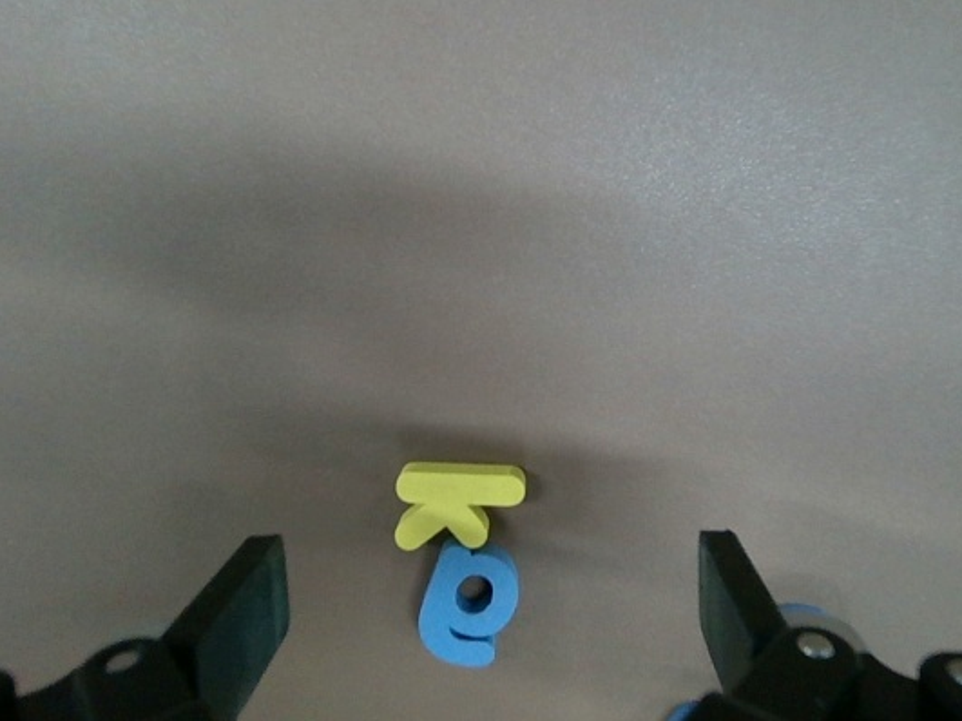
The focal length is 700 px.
The off-center distance of the blue letter at (x=470, y=615) from the gripper centerline is 0.8 cm to the left.
The side offset from the fingertips to the yellow letter at (x=457, y=500) works out to 1.1 cm to the left.
By my estimate, the yellow letter at (x=457, y=500) is 18.3 cm from the camera.
